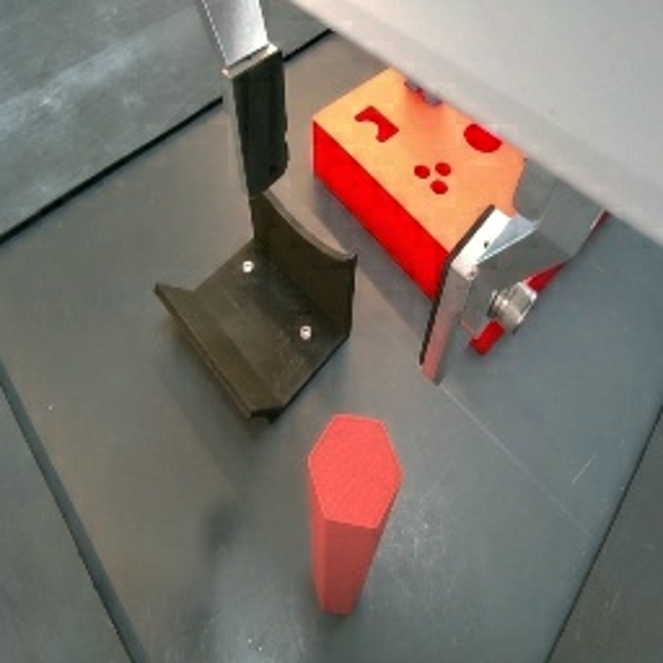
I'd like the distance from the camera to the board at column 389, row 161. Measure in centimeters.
36.4

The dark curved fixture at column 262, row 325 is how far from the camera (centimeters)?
33.9

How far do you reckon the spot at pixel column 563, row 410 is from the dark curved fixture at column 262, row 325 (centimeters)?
24.5

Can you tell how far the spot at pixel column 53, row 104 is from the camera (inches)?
15.9

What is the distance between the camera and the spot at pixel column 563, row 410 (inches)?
12.4

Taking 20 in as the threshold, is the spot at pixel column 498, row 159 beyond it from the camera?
no

